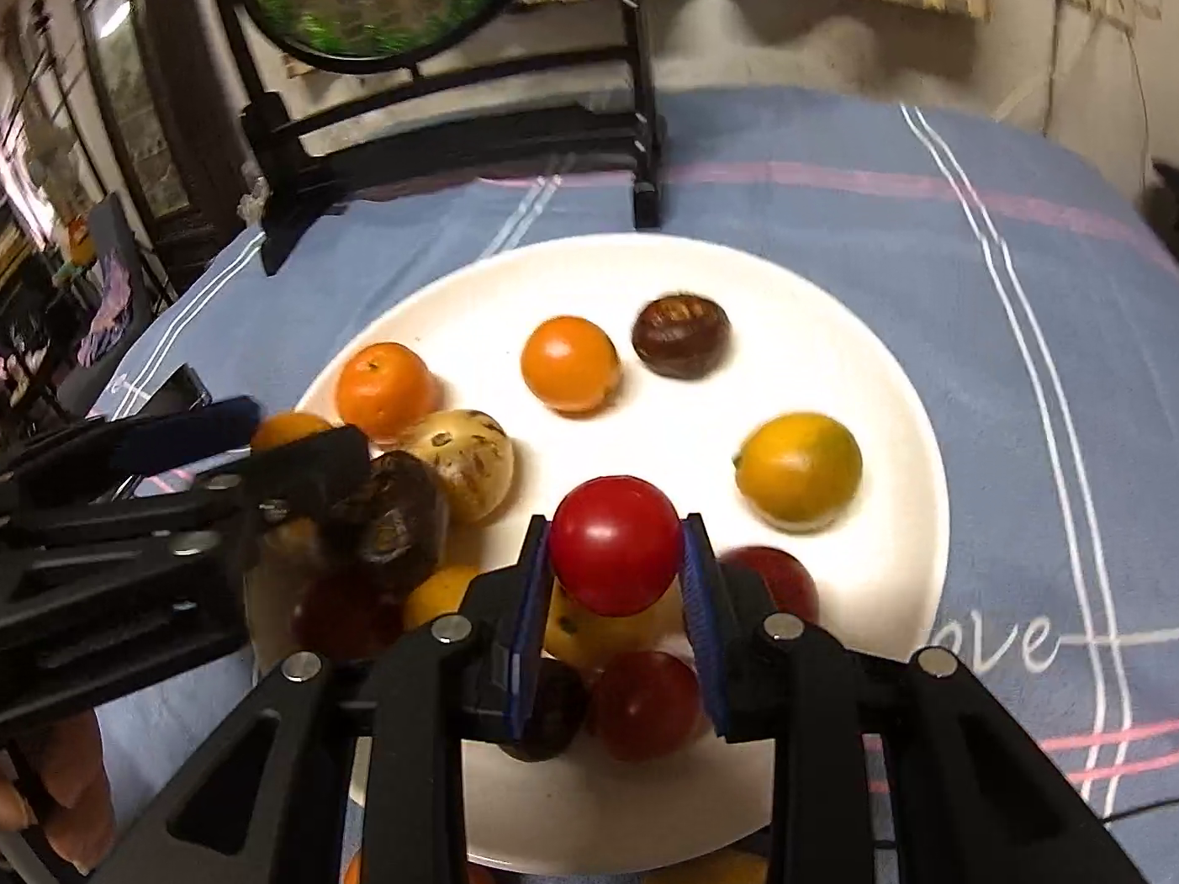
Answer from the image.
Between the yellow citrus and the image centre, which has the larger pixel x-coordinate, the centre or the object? the object
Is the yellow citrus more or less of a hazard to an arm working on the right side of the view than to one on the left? more
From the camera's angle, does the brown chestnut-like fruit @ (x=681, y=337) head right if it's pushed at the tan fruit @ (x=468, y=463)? no
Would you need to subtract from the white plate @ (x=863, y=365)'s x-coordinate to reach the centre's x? yes
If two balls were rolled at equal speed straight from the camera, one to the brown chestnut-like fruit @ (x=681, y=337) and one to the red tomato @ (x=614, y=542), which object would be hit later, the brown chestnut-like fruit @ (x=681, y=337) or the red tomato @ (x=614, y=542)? the brown chestnut-like fruit
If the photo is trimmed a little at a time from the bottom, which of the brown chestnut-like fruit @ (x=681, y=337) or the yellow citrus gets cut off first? the yellow citrus
